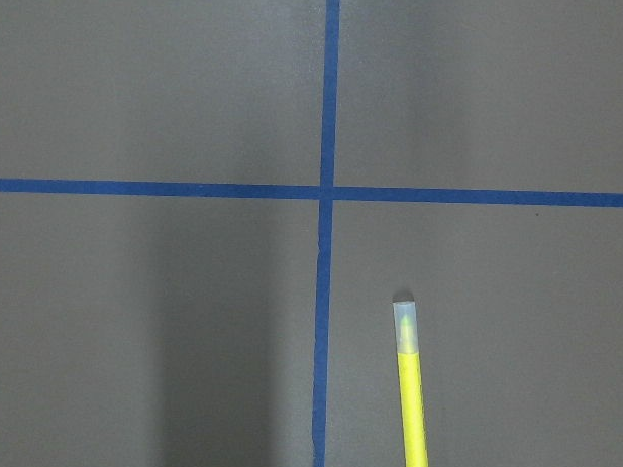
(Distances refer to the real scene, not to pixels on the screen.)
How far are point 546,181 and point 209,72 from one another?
26.1 centimetres

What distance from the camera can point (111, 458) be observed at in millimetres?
352

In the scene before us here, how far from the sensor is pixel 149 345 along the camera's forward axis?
35.0cm

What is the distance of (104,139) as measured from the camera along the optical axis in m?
0.351

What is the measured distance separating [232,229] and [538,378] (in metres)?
0.250

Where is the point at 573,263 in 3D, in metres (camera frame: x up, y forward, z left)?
(-0.022, 0.339, -0.190)

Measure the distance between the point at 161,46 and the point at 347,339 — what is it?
260mm

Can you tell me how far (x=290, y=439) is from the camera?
0.347m

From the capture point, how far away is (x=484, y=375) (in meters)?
0.342

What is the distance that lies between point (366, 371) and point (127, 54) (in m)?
0.297

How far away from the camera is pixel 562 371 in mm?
340

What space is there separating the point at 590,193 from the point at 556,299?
0.081 meters

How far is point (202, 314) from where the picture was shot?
34.9cm

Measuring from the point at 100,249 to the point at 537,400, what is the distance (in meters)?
0.343

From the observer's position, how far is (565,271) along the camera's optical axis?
1.113 ft

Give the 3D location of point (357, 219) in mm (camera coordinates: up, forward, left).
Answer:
(10, 344, -34)

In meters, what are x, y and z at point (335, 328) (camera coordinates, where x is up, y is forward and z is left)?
(-0.070, 0.345, -0.018)

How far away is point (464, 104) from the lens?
34.1cm
